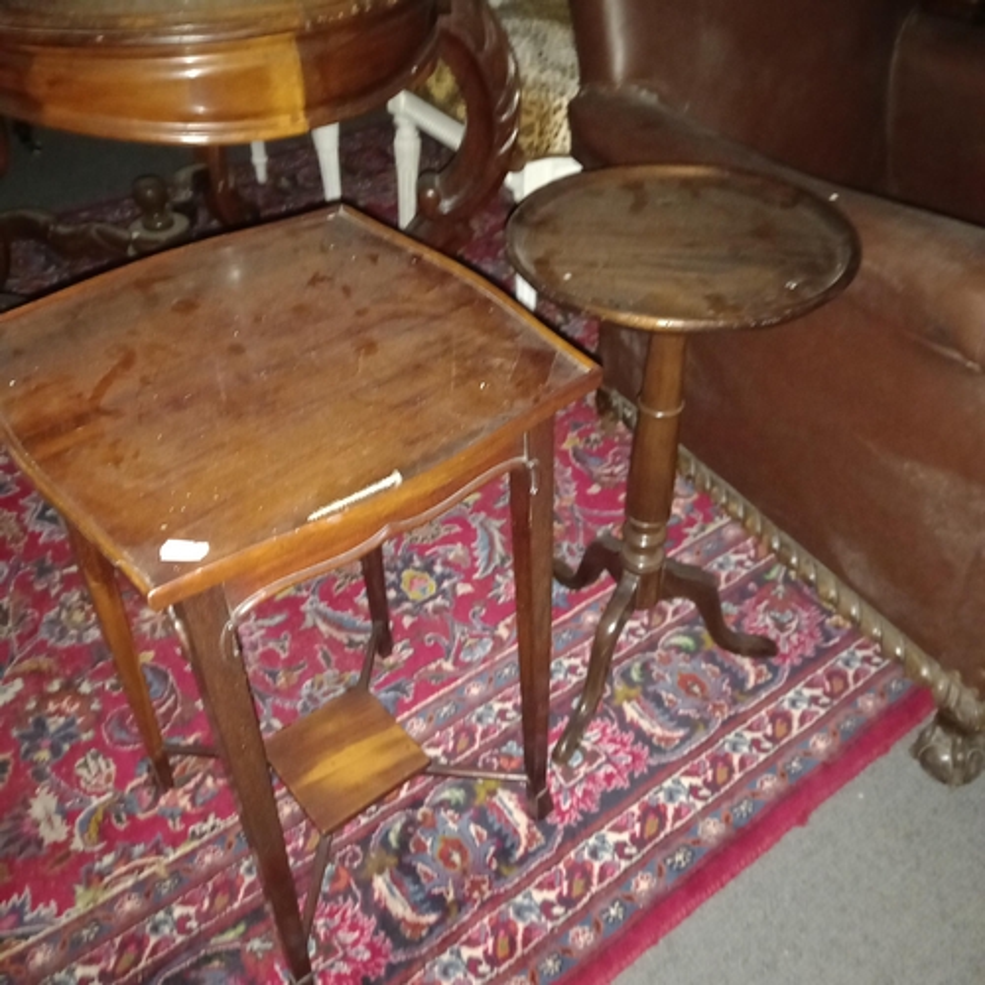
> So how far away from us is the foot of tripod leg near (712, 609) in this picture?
2.0 metres
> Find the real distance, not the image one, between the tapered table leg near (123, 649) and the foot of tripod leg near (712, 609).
0.8 metres
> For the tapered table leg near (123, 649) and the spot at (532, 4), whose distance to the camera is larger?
the spot at (532, 4)
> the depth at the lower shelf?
1.8 metres
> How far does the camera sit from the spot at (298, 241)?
1.7 metres
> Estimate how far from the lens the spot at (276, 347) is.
1.6 metres
